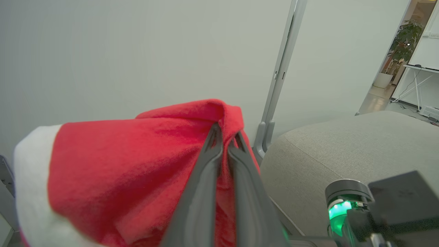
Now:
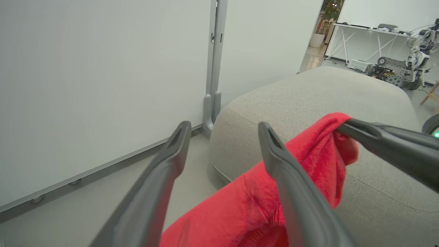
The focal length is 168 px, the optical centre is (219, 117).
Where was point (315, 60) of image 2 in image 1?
[379, 102]
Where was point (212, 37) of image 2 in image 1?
[275, 74]
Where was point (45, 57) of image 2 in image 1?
[159, 80]
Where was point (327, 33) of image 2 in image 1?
[396, 74]
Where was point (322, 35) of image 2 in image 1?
[389, 75]
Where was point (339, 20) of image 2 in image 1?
[410, 62]
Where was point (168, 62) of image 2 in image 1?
[237, 91]
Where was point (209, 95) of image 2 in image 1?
[264, 123]
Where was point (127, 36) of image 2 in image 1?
[213, 70]
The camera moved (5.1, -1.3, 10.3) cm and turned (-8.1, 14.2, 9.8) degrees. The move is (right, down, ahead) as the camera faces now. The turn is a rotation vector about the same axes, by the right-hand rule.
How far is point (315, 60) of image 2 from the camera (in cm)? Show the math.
In image 1: (379, 102)
Lens distortion: too large to triangulate
Estimated depth ≈ 366.5 cm
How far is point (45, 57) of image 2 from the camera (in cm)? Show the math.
In image 1: (159, 80)
Lens distortion: too large to triangulate
Estimated depth ≈ 35.8 cm
